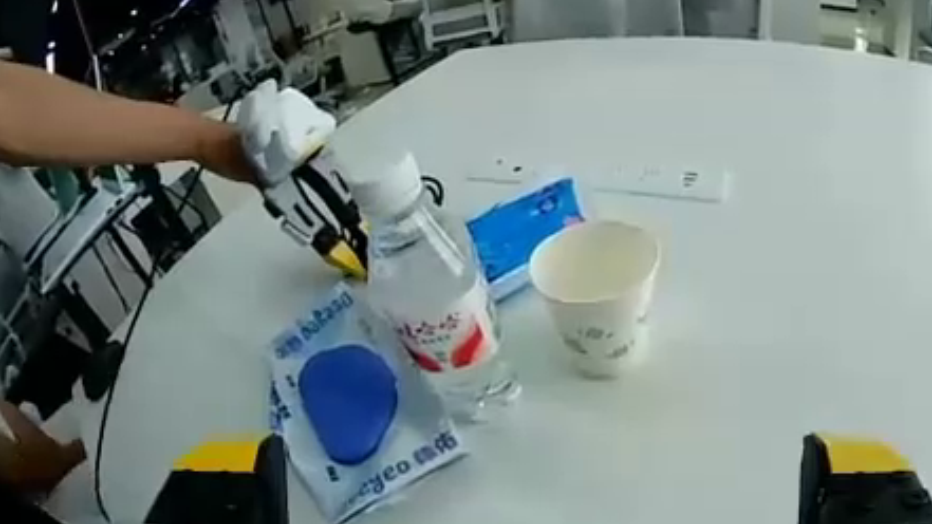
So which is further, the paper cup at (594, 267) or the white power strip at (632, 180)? the white power strip
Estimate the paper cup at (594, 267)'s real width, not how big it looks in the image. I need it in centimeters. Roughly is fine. 6 centimeters
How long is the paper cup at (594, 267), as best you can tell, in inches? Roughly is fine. 4 inches
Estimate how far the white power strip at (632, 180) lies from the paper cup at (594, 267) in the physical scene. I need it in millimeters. 234 millimeters
